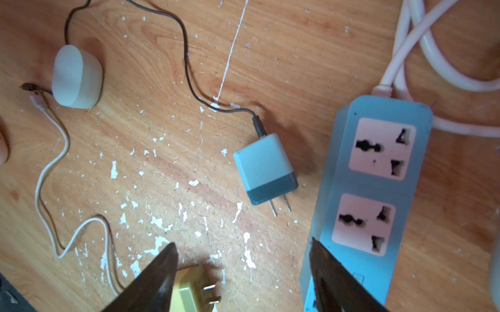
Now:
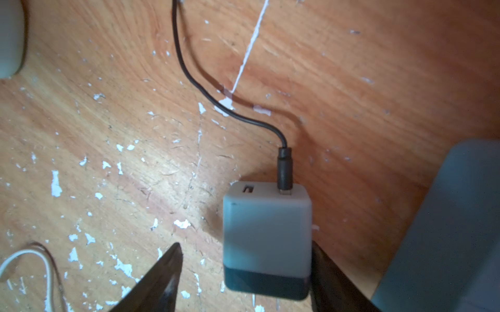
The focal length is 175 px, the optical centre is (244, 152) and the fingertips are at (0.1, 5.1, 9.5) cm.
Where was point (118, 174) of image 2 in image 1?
[153, 156]
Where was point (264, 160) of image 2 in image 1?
[239, 133]
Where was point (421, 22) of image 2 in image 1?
[308, 50]
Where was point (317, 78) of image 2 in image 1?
[262, 84]
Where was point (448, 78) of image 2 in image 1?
[327, 75]
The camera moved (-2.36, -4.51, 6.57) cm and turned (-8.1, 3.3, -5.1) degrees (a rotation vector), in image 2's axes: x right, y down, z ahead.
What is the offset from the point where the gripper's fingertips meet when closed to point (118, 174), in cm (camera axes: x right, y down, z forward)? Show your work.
Same point in image 1: (153, 156)
Lens distortion: small
Corrected for the turn = (153, 156) rotated by (8.1, -3.3, 5.1) degrees = (140, 122)
Disparity in y = 122 - 174 = -52 px
Pixels from centre = 122 - 152 = -30 px
Depth = (focal length * move down - pixels from centre * move ahead) / disparity = (175 * (-4.51) - (-30) * 6.57) / (-52) = (-789.25 - (-197.1)) / (-52) = -592.15 / (-52) = 11.4 cm
Right of the camera = (x - centre x) * depth / focal length = (118 - 244) * 11.4 / 175 = -8.2 cm
Down from the camera = (y - centre y) * depth / focal length = (174 - 152) * 11.4 / 175 = 1.4 cm
Offset = (right, down, depth) - fingertips = (-8.2, 1.4, 11.4) - (0.1, 5.1, 9.5) = (-8.3, -3.7, 1.9) cm
Would closing now pinch that exact spot? no
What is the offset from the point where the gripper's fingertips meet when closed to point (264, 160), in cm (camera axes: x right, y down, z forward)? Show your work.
Same point in image 1: (239, 133)
Lens distortion: small, but non-square pixels can throw off triangulation
Depth by eye ~ 9.9 cm
Right of the camera = (x - centre x) * depth / focal length = (264 - 244) * 9.9 / 175 = 1.1 cm
Down from the camera = (y - centre y) * depth / focal length = (160 - 152) * 9.9 / 175 = 0.5 cm
Offset = (right, down, depth) - fingertips = (1.1, 0.5, 9.9) - (0.1, 5.1, 9.5) = (1.0, -4.6, 0.4) cm
Would closing now pinch that exact spot? no
